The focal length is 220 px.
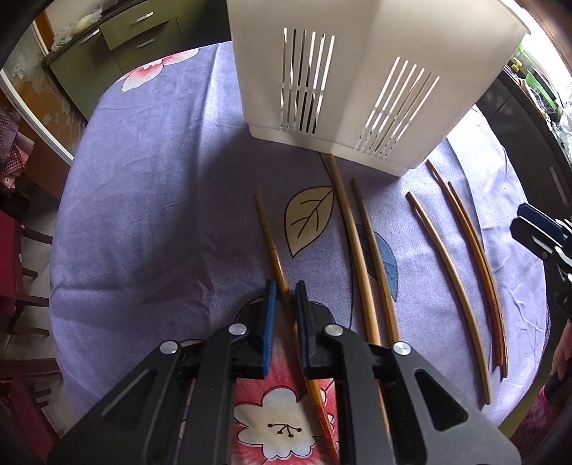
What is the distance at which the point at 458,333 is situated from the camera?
4.77 inches

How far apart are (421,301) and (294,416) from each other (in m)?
0.12

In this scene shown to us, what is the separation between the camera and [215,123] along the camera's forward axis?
0.539ft

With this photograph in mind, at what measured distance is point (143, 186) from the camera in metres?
0.15

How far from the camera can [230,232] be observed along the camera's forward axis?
0.14m

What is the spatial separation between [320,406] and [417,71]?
19.3 centimetres

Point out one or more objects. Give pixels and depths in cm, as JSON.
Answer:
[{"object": "tablecloth", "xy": [143, 186], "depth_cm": 14.6}, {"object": "white holder", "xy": [358, 72], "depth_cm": 8.2}]

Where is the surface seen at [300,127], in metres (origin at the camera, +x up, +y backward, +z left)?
(0.072, -0.136, -0.011)

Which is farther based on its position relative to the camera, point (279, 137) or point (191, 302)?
point (279, 137)

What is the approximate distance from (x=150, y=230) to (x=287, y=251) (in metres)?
0.10

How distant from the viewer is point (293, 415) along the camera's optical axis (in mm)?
105

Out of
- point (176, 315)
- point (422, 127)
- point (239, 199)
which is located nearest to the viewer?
point (422, 127)

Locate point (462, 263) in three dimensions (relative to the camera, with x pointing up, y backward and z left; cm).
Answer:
(-2.4, -13.8, -14.9)

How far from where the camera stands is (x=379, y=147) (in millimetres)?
130

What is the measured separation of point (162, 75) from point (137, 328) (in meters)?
0.29

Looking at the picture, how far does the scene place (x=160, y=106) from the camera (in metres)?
0.17

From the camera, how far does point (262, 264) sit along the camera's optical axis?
133 mm

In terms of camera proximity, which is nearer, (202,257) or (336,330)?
(336,330)
